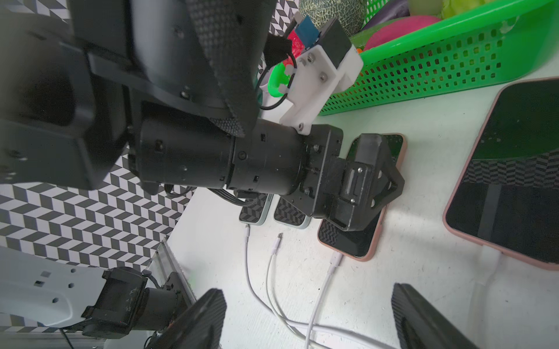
<question>How far left or right should I steer the arm to line up with the pink-cased phone at (468, 236) in centimetres?</question>
<answer>Right 13.9 centimeters</answer>
<question>Along the line the hand is pointing, how far ahead of the fingertips does the pink-cased phone at (468, 236) lie in centimetres?</question>
<answer>5.9 centimeters</answer>
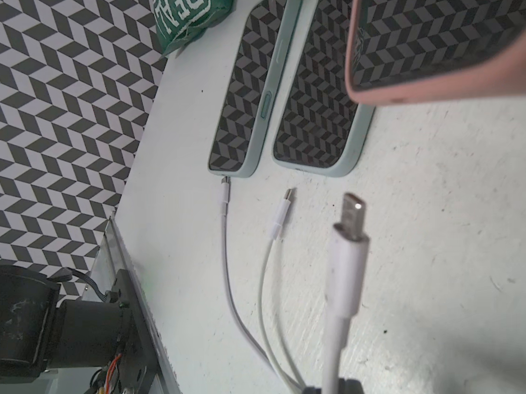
<question>How far left or right should I steer the arm to line up with the phone at (238, 141) in centimetres?</question>
<answer>Left 5.0 centimeters</answer>
<question>Along the line the hand is pointing, how far ahead of the fingertips does the phone at (238, 141) lie in centimetres?</question>
<answer>17.8 centimeters</answer>
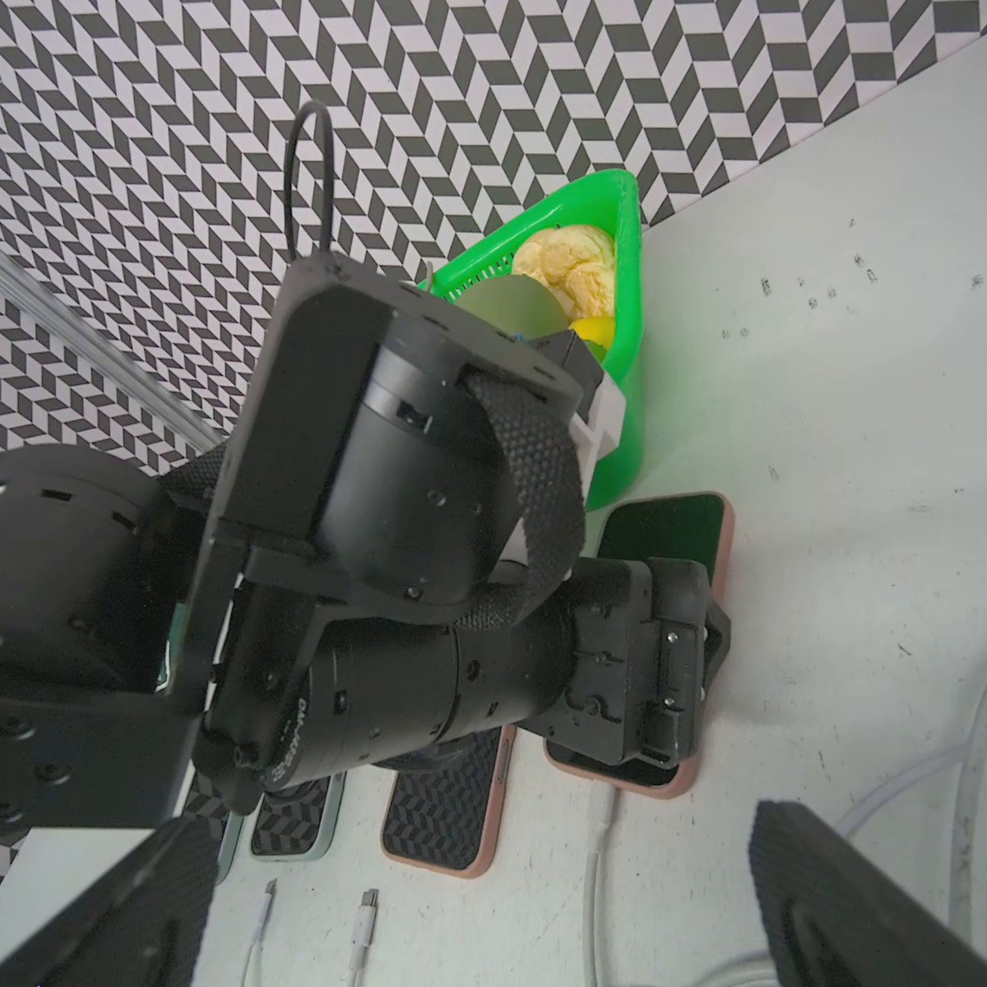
<question>Along the line the hand is pointing, how far ahead of the fingertips does the phone at (447, 803) lie in centimetres?</question>
<answer>12.9 centimeters</answer>
